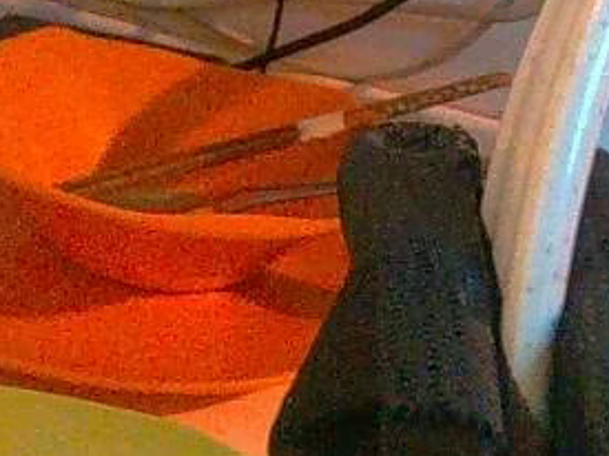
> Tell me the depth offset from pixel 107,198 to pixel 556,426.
roughly -0.313 m
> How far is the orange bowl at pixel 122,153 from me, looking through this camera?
roughly 0.416 m
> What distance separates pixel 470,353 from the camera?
roughly 0.061 m
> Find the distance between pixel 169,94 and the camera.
roughly 0.433 m
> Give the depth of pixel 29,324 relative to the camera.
roughly 0.321 m
